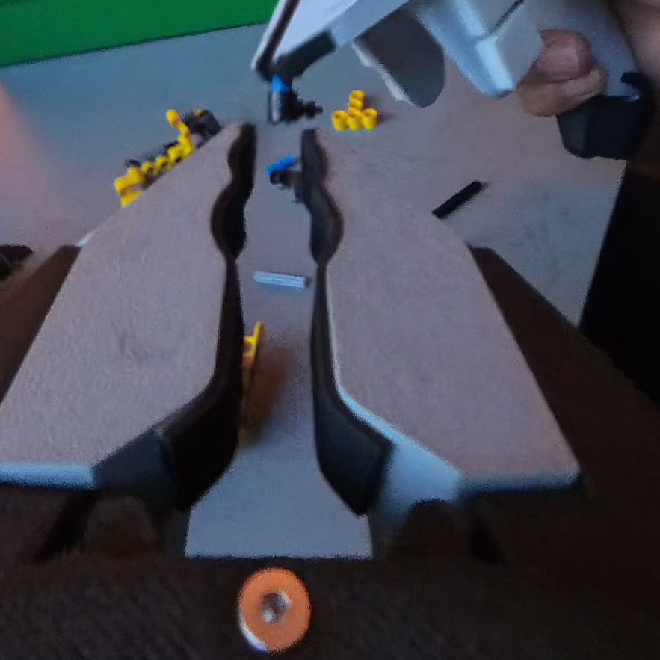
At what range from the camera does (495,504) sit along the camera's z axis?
6.9 cm

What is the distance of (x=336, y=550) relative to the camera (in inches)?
8.36

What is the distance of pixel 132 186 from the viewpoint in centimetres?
29.7

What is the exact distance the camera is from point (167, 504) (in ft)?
0.257

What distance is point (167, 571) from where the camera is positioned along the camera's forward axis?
5.7 centimetres

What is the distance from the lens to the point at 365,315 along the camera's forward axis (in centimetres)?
8.5

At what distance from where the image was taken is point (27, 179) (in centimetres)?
32.5
